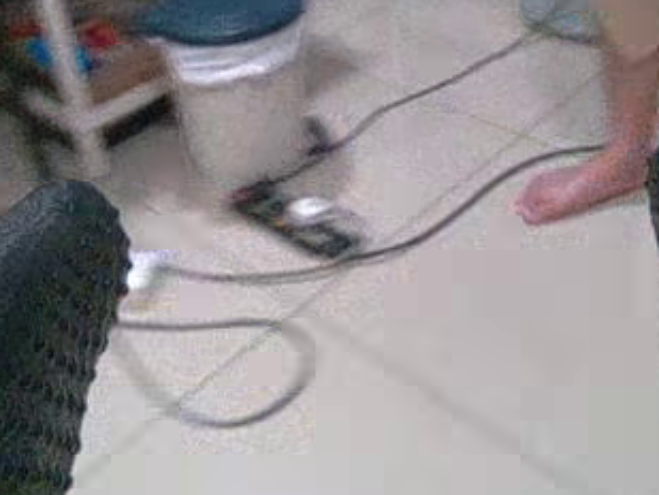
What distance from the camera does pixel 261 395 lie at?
3.764 feet

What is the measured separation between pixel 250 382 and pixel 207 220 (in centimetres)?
34.4

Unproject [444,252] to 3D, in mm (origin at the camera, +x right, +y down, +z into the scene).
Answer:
(171, 6, 1313)

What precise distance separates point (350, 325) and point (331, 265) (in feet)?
0.40

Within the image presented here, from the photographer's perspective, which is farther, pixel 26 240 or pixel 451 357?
pixel 451 357

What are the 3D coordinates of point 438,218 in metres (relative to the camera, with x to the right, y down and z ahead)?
(0.170, -0.047, 1.372)

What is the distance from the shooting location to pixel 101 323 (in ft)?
0.33

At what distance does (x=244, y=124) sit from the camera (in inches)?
54.12

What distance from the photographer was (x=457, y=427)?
1088 mm

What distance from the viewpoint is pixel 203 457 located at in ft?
3.56

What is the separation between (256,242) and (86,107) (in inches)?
14.71

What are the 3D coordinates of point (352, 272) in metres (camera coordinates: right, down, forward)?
(0.034, 0.034, 1.300)

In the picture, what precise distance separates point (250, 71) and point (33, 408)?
4.135 ft

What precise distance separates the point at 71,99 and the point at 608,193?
0.88 meters

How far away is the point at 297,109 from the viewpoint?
4.649 feet

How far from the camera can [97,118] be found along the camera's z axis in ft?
4.81

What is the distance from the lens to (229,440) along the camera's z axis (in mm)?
1099

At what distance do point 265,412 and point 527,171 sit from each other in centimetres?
61.4

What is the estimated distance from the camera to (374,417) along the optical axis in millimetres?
1108
